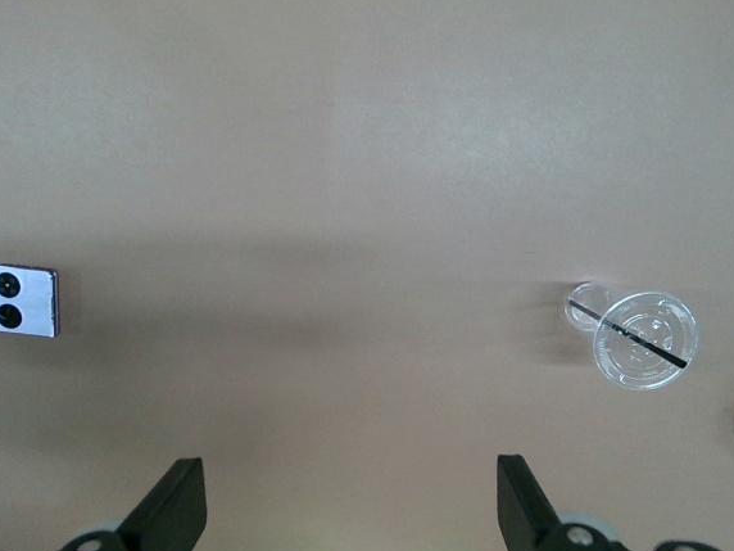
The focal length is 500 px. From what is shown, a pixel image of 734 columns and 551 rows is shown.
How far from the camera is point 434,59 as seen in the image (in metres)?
0.559

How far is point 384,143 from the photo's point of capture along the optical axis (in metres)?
0.579

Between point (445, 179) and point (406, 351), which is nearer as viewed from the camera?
point (445, 179)

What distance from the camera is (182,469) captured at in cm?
14.1

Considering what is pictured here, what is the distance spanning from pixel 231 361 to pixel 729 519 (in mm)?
696

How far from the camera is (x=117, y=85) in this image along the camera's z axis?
23.03 inches

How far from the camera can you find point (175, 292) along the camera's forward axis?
0.626 m

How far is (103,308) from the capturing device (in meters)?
0.636

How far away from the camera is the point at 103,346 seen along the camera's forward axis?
0.645m

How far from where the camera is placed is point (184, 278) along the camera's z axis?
0.622 m

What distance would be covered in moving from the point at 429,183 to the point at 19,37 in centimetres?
49.7

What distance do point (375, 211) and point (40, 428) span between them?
534mm

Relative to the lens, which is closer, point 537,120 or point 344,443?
point 537,120

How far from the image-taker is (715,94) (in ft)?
1.793

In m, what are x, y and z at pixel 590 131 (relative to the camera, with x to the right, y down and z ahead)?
(0.258, -0.165, 0.562)

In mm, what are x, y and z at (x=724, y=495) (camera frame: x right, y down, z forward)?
(476, 293, 635)

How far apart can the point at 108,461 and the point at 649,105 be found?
816 mm

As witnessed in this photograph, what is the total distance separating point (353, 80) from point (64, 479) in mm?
652

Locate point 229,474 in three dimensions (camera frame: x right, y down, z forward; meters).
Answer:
(-0.186, 0.268, 0.669)

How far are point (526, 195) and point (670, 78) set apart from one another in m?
0.203

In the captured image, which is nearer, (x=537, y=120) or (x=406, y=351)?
(x=537, y=120)
